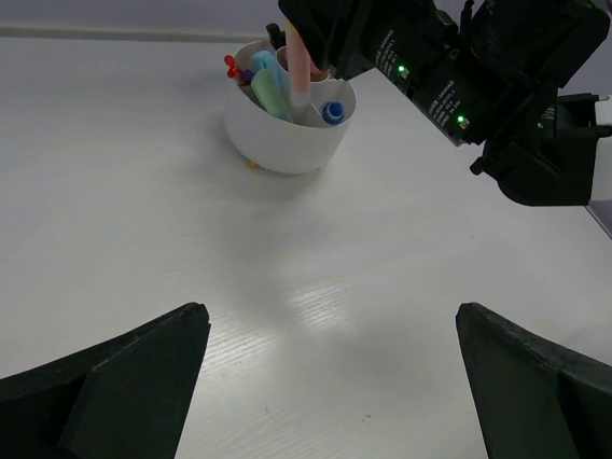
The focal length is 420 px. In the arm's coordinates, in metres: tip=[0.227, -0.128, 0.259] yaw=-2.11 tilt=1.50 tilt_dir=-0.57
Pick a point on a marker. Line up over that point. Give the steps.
Marker: at (264, 85)
Going straight down, the gripper lands at: (231, 448)
Gap right in the picture: about -0.032 m, after correcting for the viewing angle (in raw pixels, the point is right of the landing spot)
Gap up in the picture: about 0.308 m
Picture right, in the arm's axes = (cos(yaw), sin(yaw)) = (cos(-2.11), sin(-2.11)) = (-0.513, -0.858)
Picture up, in the arm's axes = (-sin(yaw), cos(yaw)) = (0.858, -0.513)
Move = gap right * picture right + gap up * picture up = -0.032 * (-0.513, -0.858) + 0.308 * (0.858, -0.513) = (0.281, -0.131) m
Target = tip + move = (0.227, -0.128) + (0.281, -0.131) = (0.508, -0.259) m
Length of the move = sqrt(0.281^2 + (-0.131)^2) = 0.310 m
Lined up before the move (within 0.02 m)? 0.310 >= 0.02, so no
